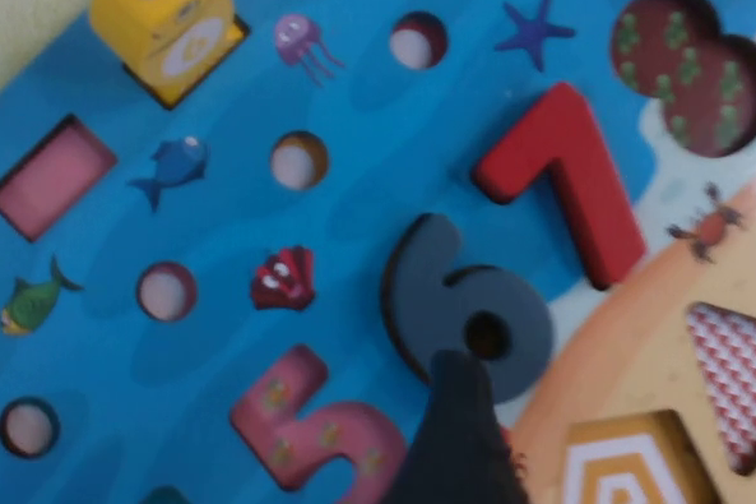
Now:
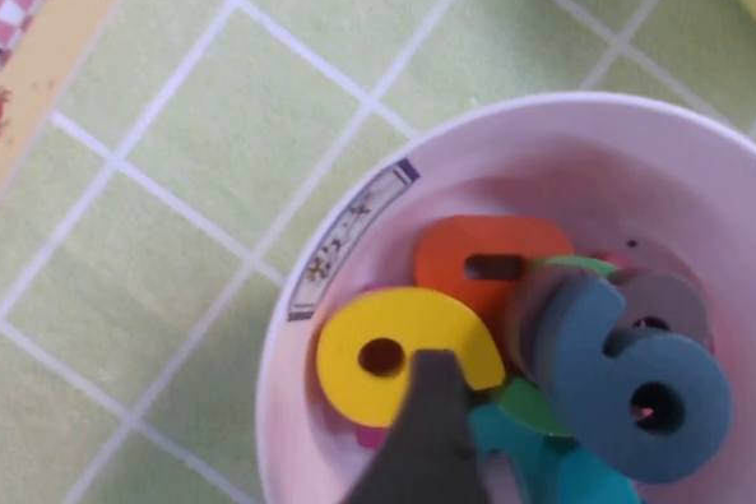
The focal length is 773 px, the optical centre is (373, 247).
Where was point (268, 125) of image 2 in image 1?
out of view
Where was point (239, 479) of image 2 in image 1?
out of view
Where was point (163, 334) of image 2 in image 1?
out of view
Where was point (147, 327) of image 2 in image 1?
out of view
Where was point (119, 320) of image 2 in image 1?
out of view
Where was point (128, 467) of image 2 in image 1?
out of view
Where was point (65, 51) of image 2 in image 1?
out of view
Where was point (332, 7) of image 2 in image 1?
out of view
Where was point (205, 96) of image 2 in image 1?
out of view
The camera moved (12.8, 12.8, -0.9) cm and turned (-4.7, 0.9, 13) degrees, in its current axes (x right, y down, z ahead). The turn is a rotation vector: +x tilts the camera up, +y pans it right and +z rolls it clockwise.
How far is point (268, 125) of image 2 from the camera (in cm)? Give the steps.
Same point in image 1: out of view, so can't triangulate
Depth by eye ~ 19.4 cm
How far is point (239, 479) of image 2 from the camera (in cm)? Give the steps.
Same point in image 1: out of view, so can't triangulate
Depth by eye ~ 19.5 cm
